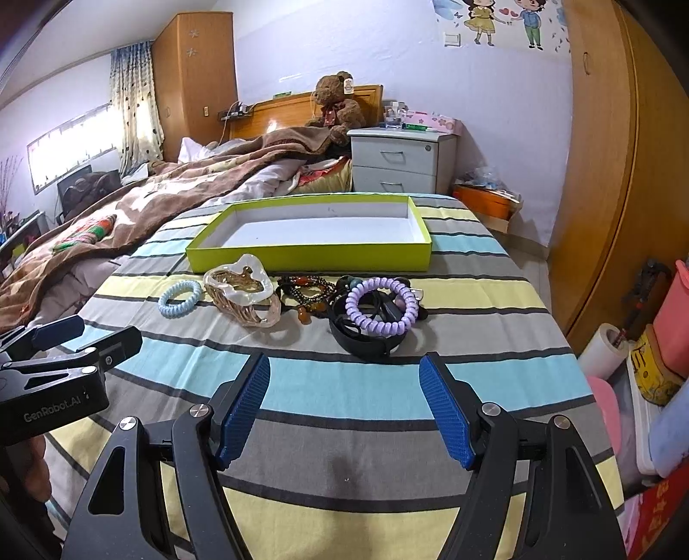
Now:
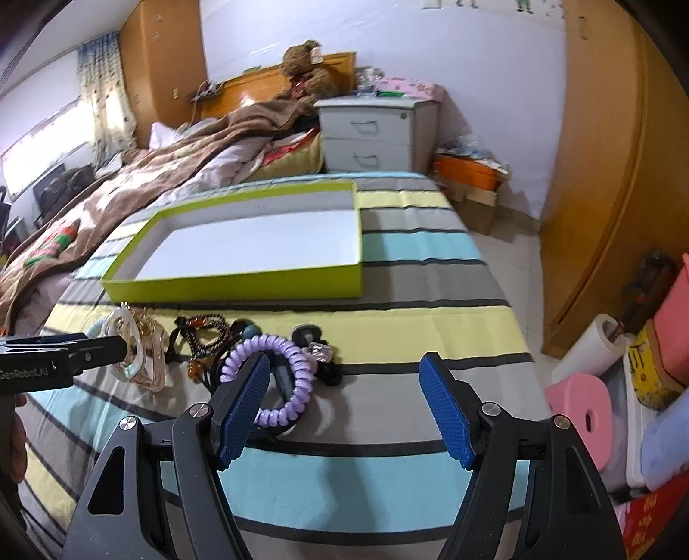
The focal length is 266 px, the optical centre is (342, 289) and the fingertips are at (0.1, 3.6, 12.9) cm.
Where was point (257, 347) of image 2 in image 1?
[373, 286]
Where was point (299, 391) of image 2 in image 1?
[409, 314]
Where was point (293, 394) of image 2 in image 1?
[404, 316]
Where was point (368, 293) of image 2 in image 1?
[432, 268]
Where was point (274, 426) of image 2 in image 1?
[395, 334]
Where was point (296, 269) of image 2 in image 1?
[381, 244]
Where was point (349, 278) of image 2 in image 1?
[420, 256]
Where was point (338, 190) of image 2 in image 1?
[396, 202]
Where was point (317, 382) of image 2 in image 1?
[418, 312]
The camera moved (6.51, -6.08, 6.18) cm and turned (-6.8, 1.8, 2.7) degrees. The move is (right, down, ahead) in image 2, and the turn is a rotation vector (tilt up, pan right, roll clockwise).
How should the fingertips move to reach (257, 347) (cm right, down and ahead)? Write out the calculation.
Same point in image 1: (373, 286)
Lens distortion: small
Without the rotation = (373, 286) rotated by (6.8, -1.8, -2.7) degrees = (364, 253)
Disparity in x = 364 − 257 = 107 px
Pixels from centre = 364 − 342 = 22 px
Depth = (focal length × move right − pixels from centre × move ahead) ÷ disparity = (266 × 6.51 − 22 × 6.18) ÷ 107 = (1731.66 − 135.96) ÷ 107 = 1595.7 ÷ 107 = 14.9 cm
Right of the camera ≈ -5.1 cm
Down from the camera ≈ 3.4 cm
From the fingertips = (right, down, depth) − fingertips = (-5.1, 3.4, 14.9) − (0.1, 3.6, 12.9) = (-5.2, -0.2, 2.0) cm
Between the fingers? no
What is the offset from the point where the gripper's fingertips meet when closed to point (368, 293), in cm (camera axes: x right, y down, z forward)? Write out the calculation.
Same point in image 1: (432, 268)
Lens distortion: small
Without the rotation = (432, 268) rotated by (6.8, -1.8, -2.7) degrees = (422, 232)
Disparity in y = 232 − 293 = -61 px
Pixels from centre = 232 − 289 = -57 px
Depth = (focal length × move down − pixels from centre × move ahead) ÷ disparity = (266 × (-6.08) − (-57) × 6.18) ÷ (-61) = (-1617.28 − (-352.26)) ÷ (-61) = -1265.02 ÷ (-61) = 20.7 cm
Right of the camera = (x − centre x) × depth ÷ focal length = (368 − 342) × 20.7 ÷ 266 = 2.0 cm
Down from the camera = (y − centre y) × depth ÷ focal length = (293 − 289) × 20.7 ÷ 266 = 0.3 cm
From the fingertips = (right, down, depth) − fingertips = (2.0, 0.3, 20.7) − (0.1, 3.6, 12.9) = (1.9, -3.3, 7.8) cm
Between the fingers? no
